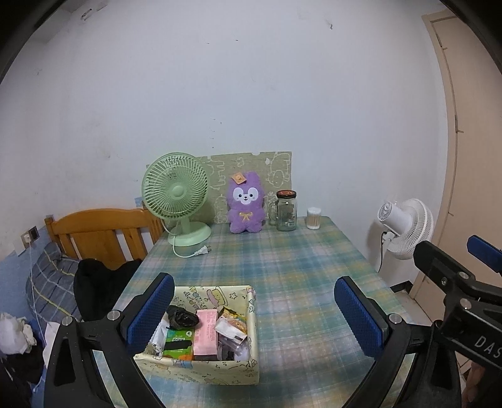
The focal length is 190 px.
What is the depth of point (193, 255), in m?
0.59
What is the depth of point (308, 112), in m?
0.66
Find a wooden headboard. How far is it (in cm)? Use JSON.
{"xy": [100, 232], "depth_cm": 76.7}
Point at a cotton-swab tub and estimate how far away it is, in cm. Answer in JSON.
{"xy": [314, 218], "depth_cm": 69.9}
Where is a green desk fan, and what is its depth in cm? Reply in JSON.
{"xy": [177, 196], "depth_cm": 54.1}
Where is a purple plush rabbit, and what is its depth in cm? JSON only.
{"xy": [245, 206], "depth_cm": 69.0}
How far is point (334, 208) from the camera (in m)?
0.82
